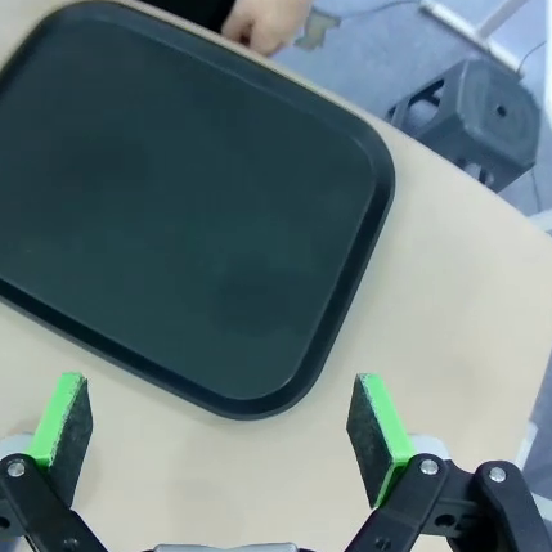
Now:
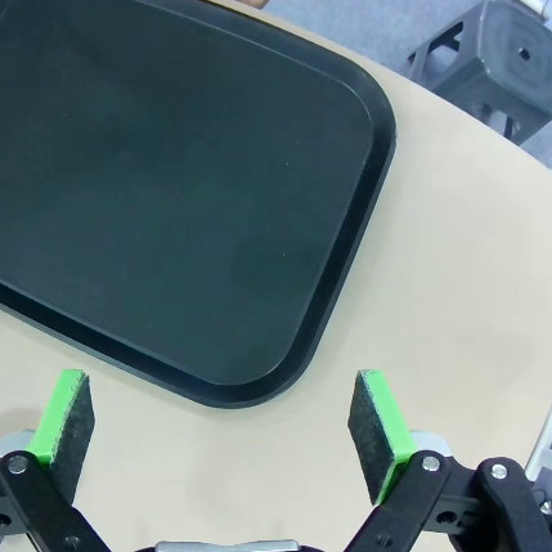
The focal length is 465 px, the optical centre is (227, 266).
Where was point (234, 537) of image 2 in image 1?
[240, 543]
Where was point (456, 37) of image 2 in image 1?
[436, 93]
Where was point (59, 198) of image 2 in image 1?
[93, 220]
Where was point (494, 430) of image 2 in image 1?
[474, 447]
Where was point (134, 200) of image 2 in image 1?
[163, 227]
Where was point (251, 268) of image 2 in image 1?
[266, 294]
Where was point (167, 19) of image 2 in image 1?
[199, 66]
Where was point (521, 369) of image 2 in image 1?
[498, 393]
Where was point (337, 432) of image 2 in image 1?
[336, 445]
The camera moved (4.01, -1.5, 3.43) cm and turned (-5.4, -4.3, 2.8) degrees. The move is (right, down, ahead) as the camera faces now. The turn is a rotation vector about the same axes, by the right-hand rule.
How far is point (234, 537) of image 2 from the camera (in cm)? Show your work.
Match in image 1: (240, 543)
Lens distortion: too large to triangulate
Estimated depth ≈ 30.9 cm
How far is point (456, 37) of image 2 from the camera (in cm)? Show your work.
Match in image 1: (436, 93)
Lens distortion: too large to triangulate
Estimated depth ≈ 108.9 cm
